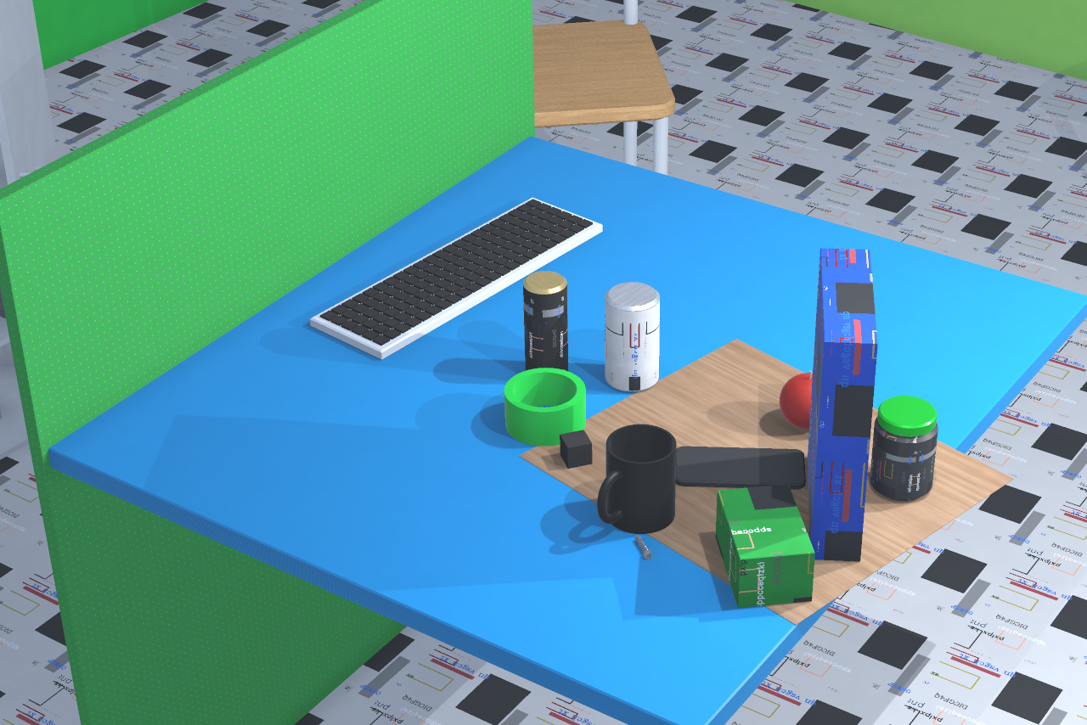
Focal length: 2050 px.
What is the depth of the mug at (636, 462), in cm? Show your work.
Physical size ~ 12.1 cm
Edge pixels: (635, 533), (638, 424)
Size in the image = sqrt((638 - 635)**2 + (533 - 424)**2) = 109 px
Distance = focal length * physical size / size in the image = 2050 * 12.1 / 109 = 227.6 cm
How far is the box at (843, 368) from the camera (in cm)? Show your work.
Physical size ~ 33.6 cm
Edge pixels: (832, 559), (851, 248)
Size in the image = sqrt((851 - 832)**2 + (559 - 248)**2) = 312 px
Distance = focal length * physical size / size in the image = 2050 * 33.6 / 312 = 220.8 cm
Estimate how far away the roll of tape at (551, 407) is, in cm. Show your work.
Physical size ~ 9.5 cm
Edge pixels: (504, 407), (585, 407)
Size in the image = 585 - 504 = 81 px
Distance = focal length * physical size / size in the image = 2050 * 9.5 / 81 = 240.4 cm
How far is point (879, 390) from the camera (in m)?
2.493
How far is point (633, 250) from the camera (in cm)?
279.9
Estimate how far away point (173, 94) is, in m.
4.946
